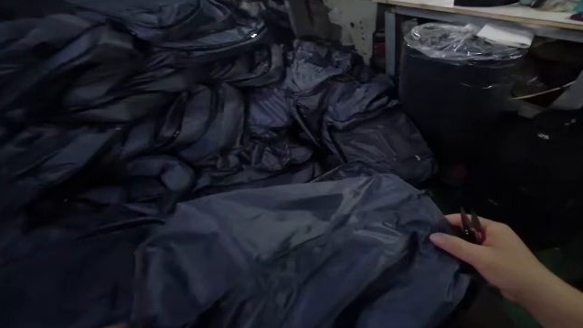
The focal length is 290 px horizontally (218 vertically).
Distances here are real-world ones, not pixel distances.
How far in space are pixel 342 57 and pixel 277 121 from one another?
53.3cm

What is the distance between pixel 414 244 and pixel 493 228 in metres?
0.09

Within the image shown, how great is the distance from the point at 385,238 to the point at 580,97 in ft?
2.88

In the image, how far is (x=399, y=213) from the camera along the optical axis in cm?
35.3

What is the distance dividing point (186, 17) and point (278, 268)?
121.2cm

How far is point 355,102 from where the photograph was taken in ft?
3.56

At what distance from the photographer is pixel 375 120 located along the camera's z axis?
1.07m

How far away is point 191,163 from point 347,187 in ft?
2.87

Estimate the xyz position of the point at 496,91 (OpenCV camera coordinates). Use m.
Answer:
(0.593, -0.275, 0.692)

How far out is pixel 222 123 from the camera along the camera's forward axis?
3.851 feet

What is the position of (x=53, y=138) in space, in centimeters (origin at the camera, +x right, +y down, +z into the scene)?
(-75.6, -13.4, 123.5)

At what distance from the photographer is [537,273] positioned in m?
0.24

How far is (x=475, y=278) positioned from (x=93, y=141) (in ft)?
4.19

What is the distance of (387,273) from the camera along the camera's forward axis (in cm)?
30.5

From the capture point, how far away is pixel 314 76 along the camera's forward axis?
1.17 metres

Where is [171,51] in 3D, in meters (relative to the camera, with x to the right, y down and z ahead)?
(-0.411, -0.539, 1.128)

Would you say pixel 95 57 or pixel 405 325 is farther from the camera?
pixel 95 57

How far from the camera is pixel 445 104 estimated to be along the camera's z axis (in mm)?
853

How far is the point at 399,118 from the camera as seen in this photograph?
105.5 centimetres
